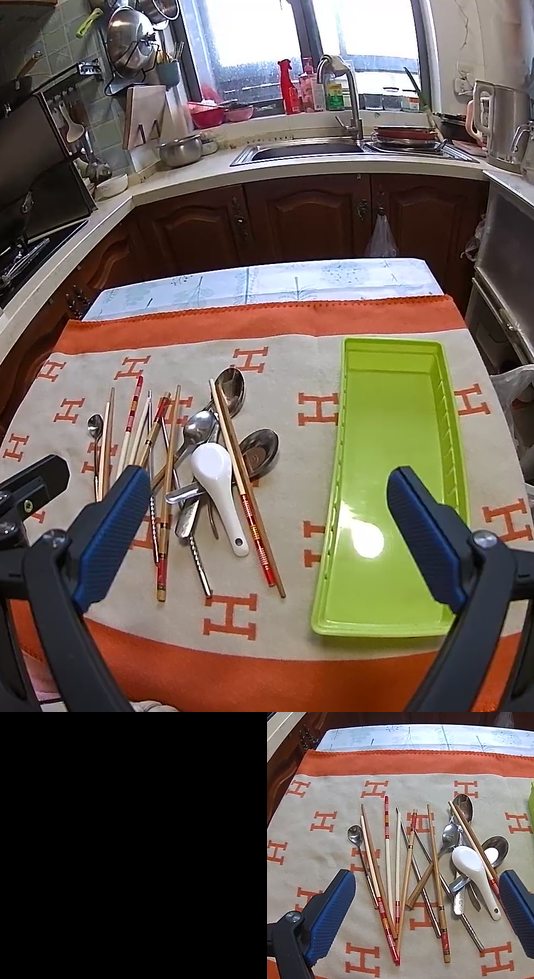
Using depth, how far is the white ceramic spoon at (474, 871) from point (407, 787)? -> Roughly 20.3cm in a straight line.
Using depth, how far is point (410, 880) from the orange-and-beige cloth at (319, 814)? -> Roughly 20.3cm in a straight line.
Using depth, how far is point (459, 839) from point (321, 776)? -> Roughly 30.7cm in a straight line.
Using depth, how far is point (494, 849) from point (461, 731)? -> Roughly 35.0cm in a straight line.
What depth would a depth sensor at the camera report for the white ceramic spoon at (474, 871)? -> Its depth is about 27.7cm.
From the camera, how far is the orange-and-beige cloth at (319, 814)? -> Maybe 38.0cm.
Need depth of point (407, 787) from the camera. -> It's roughly 39.5cm from the lens.
